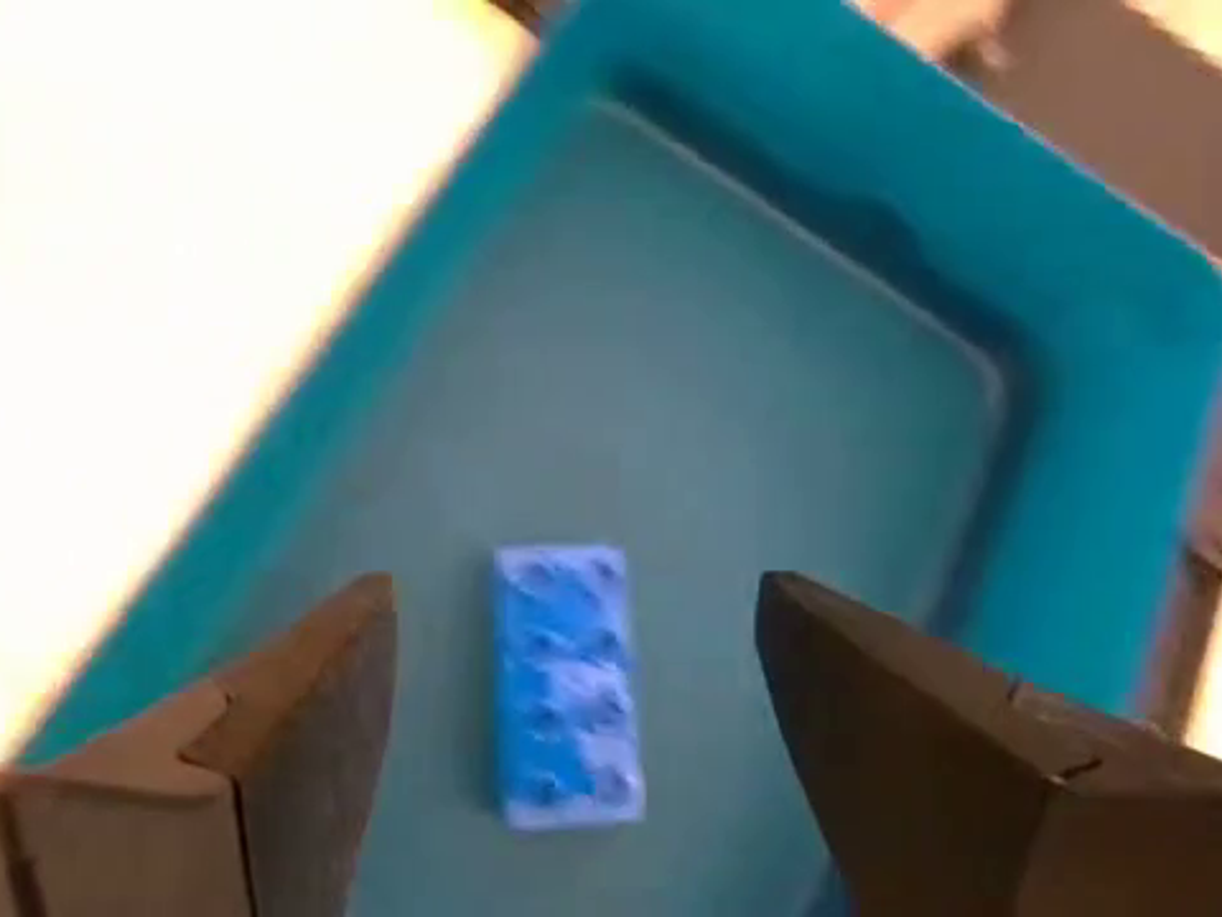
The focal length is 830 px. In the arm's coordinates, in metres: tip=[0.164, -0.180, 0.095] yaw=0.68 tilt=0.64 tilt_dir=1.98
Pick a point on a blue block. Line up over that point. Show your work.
Blue block: pixel (566, 686)
Going straight down, the gripper lands at: (462, 637)
Offset right in the image ≈ 0.021 m
Offset up in the image ≈ -0.011 m
Image right, in the arm's axes = (cos(yaw), sin(yaw)) = (cos(0.68), sin(0.68)) = (0.778, 0.629)
Image up, in the arm's axes = (-sin(yaw), cos(yaw)) = (-0.629, 0.778)
Move = offset right × image right + offset up × image up = 0.021 × (0.778, 0.629) + (-0.011) × (-0.629, 0.778) = (0.023, 0.005) m
Target = tip + move = (0.164, -0.180) + (0.023, 0.005) = (0.187, -0.175) m
Distance to move = √(0.023² + 0.005²) = 0.024 m
Lined up already (within 0.02 m)? 0.024 ≥ 0.02, so no
